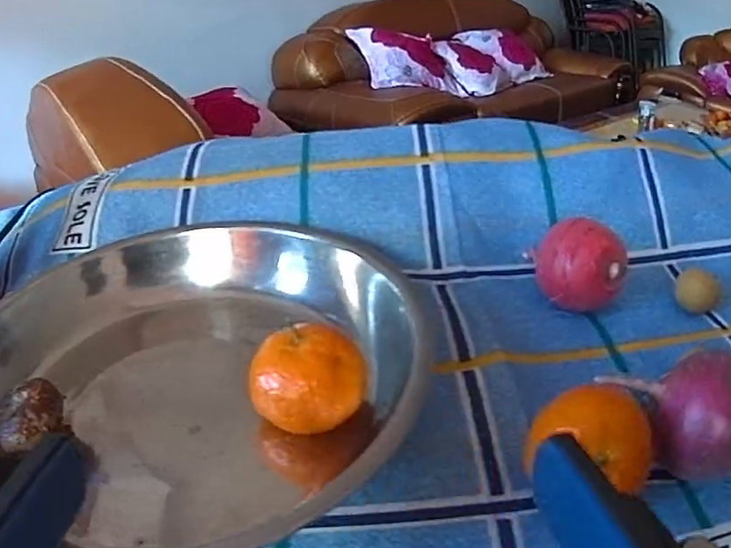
I'm curious how wide the tangerine seen at 310,368 is. [inches] 1.8
Give the depth of the steel bowl relative to the camera. [inches] 11.5
How far does the dark wrinkled fruit seen at 31,412 sit from the tangerine seen at 310,368? [inches] 4.7
Guess how far the tangerine seen at 310,368 is from the lens. [inches] 8.1
How far from the camera would you say the dark wrinkled fruit seen at 31,412 is? [inches] 7.9
